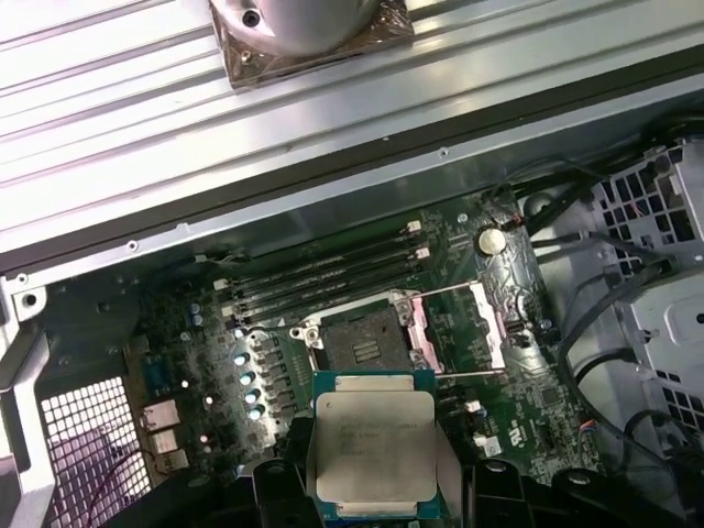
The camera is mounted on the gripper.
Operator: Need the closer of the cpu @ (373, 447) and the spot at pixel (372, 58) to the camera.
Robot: cpu @ (373, 447)
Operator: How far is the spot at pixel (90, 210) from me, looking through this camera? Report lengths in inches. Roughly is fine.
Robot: 14
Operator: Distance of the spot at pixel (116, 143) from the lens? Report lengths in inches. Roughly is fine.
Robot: 14
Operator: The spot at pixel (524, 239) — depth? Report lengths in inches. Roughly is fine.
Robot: 13
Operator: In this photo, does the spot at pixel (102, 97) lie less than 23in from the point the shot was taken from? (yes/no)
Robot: yes
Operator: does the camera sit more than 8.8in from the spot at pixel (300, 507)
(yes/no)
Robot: no
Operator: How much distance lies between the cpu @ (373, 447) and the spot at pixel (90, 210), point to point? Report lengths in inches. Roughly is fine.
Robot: 13
